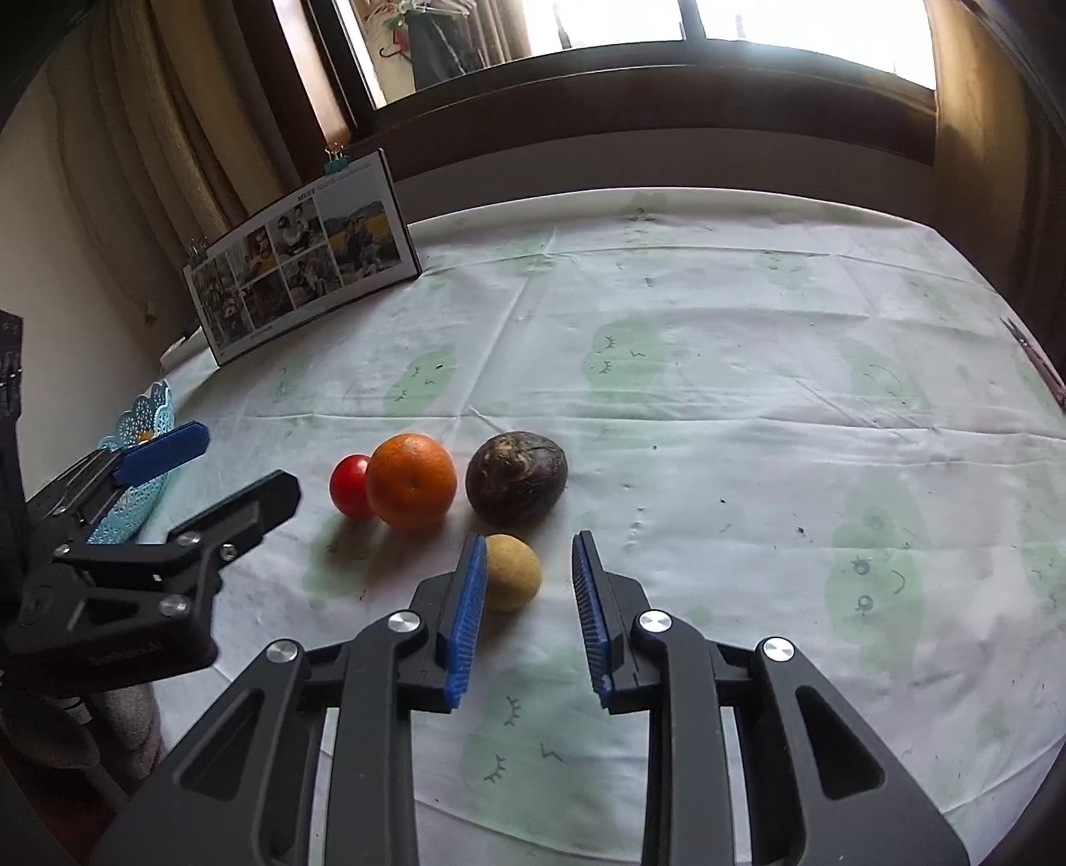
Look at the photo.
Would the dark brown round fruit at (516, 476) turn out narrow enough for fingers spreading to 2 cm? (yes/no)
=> No.
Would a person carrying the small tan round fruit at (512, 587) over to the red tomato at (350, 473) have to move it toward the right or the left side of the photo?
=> Left.
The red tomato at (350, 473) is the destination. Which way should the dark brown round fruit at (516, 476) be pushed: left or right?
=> Left.
